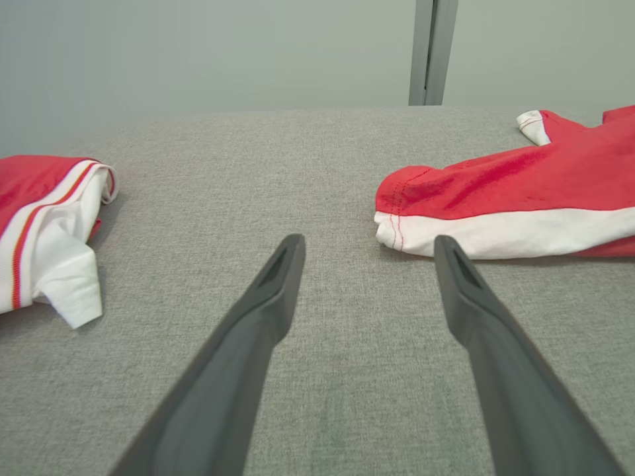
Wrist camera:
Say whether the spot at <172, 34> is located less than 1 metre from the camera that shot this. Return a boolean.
true
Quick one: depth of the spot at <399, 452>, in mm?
131 millimetres or so.
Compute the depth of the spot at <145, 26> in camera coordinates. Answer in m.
Depth: 0.584 metres.
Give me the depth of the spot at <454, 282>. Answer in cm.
8.1 centimetres from the camera.
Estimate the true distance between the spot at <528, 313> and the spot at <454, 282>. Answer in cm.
Estimated: 11.5 centimetres.
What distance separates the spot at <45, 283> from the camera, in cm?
The depth is 18.2 centimetres.
